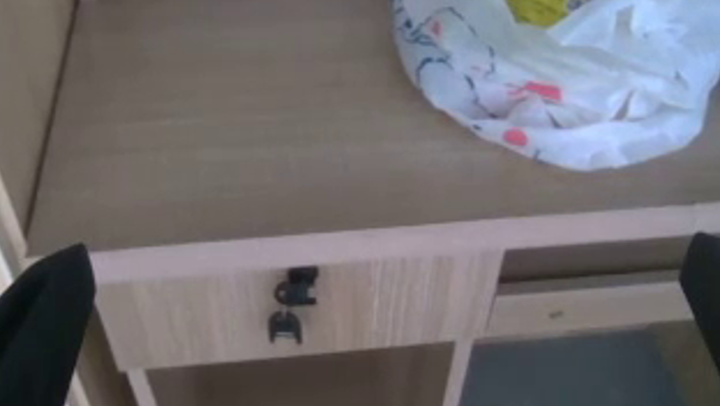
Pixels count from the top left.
The point at (195, 397) has a depth from the camera of 922 millimeters.
The estimated depth of the point at (105, 261) from the camera is 470 millimeters.
Looking at the point at (107, 176) and the point at (474, 365), what sits nearer the lens is the point at (107, 176).
Of the point at (317, 363) and the point at (303, 305), the lower depth value goes to the point at (303, 305).
The range from the camera to the point at (342, 361) is 1081 millimeters.
